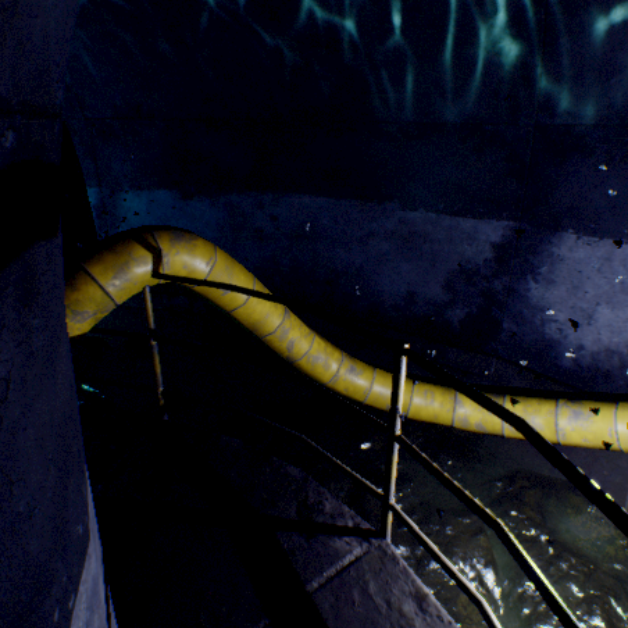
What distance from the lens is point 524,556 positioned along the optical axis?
5.47 ft

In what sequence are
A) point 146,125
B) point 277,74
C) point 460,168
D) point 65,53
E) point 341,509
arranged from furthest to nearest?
point 146,125 > point 277,74 > point 460,168 > point 341,509 > point 65,53

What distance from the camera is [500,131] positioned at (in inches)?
168

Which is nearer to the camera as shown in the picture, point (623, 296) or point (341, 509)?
point (341, 509)

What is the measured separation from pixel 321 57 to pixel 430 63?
1.17 m

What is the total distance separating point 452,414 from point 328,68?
3.88 meters

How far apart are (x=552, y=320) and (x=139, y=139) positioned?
221 inches

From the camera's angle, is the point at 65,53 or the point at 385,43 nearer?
the point at 65,53

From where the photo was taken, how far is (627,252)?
3860 mm

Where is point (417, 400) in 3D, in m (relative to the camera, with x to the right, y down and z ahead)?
(1.07, 0.88, 4.59)

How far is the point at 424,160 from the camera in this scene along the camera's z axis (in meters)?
4.83

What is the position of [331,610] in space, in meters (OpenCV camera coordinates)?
(0.09, 1.45, 2.24)

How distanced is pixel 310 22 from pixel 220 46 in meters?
1.17

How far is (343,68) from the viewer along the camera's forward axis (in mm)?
4646

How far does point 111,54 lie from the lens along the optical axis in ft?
17.3

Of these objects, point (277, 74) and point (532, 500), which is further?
point (277, 74)

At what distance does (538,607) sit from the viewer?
2.98 meters

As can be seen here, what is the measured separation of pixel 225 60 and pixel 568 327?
4767 millimetres

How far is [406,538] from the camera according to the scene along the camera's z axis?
3470 mm

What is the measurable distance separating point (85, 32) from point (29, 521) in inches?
239

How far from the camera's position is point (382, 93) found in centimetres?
468

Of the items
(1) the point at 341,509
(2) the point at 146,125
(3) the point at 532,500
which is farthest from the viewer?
(2) the point at 146,125

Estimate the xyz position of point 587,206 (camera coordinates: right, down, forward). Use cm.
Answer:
(251, -100, 399)
